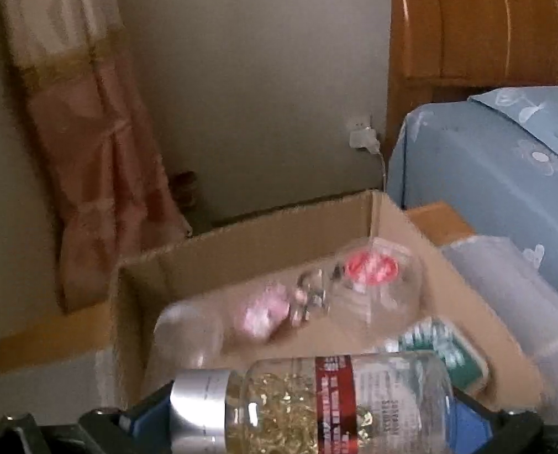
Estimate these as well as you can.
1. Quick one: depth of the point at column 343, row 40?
Close to 109.1 centimetres.
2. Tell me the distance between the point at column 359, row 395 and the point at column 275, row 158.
The distance is about 117.1 centimetres.
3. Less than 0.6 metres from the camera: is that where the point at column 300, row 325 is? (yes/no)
yes
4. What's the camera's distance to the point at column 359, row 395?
I'd estimate 11.2 centimetres.
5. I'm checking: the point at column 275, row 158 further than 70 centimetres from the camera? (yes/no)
yes
